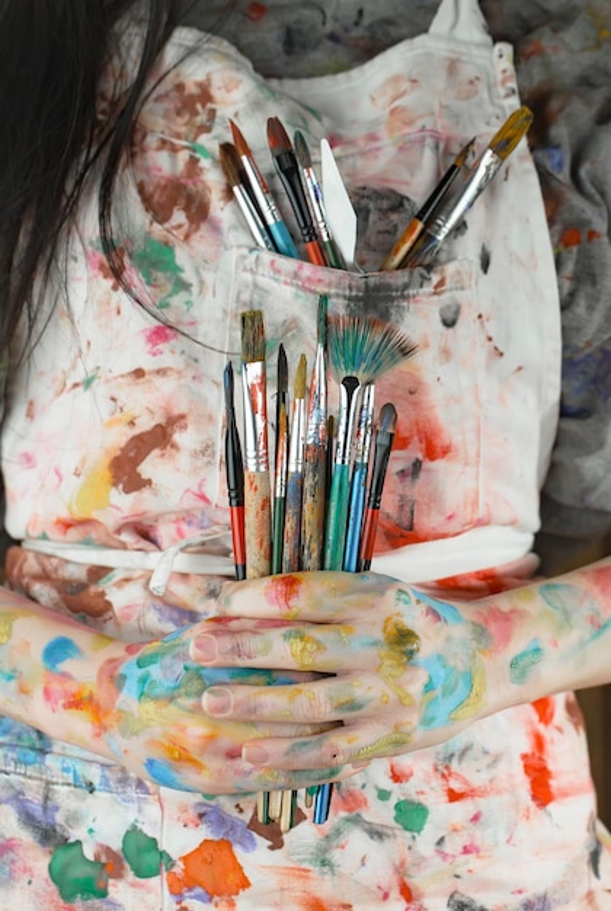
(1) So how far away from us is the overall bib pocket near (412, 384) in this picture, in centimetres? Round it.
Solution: approx. 99 centimetres
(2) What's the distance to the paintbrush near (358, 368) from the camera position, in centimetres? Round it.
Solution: approx. 90 centimetres
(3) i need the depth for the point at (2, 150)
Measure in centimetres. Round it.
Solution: approx. 103 centimetres
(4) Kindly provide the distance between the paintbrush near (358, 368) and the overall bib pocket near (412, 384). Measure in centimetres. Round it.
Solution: approx. 10 centimetres
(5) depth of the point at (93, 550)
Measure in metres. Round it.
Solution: approx. 1.02 metres
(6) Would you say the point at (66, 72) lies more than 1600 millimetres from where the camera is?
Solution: no
